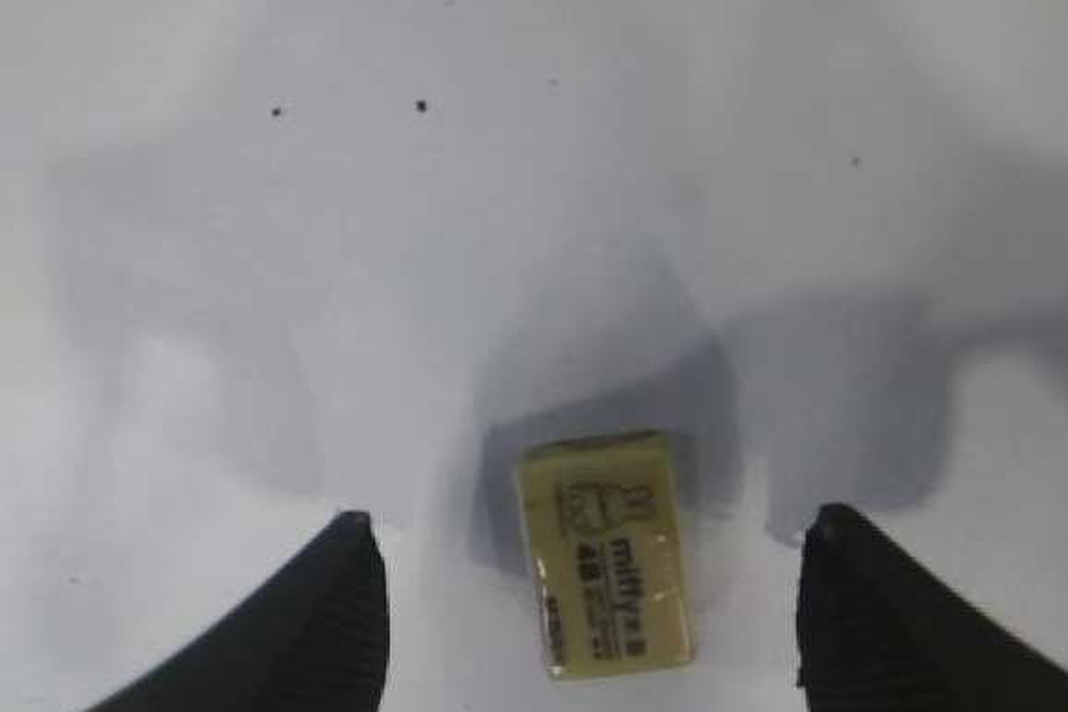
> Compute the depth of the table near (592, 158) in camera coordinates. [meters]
0.127
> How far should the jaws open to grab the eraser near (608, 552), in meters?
0.021
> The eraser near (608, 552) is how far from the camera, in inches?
4.9
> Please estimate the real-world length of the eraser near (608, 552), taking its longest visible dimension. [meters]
0.033
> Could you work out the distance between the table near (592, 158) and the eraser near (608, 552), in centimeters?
5.4
